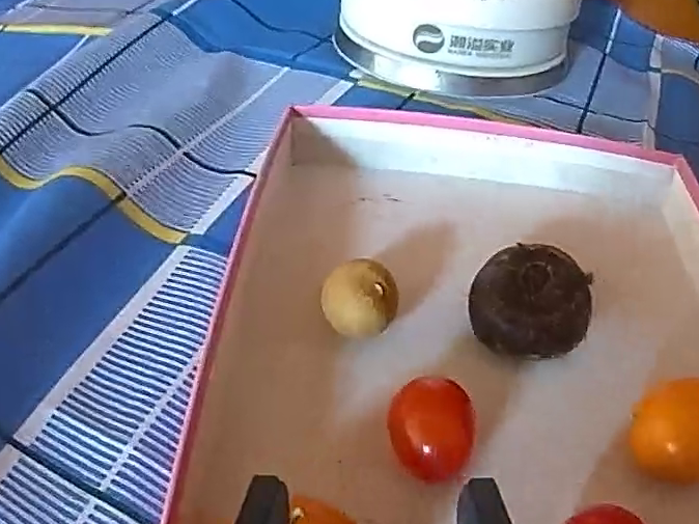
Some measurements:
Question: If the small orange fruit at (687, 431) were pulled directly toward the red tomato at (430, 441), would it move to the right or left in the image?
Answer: left

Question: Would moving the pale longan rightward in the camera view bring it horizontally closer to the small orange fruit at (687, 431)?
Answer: yes

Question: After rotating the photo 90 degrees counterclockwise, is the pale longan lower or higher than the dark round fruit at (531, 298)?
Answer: lower

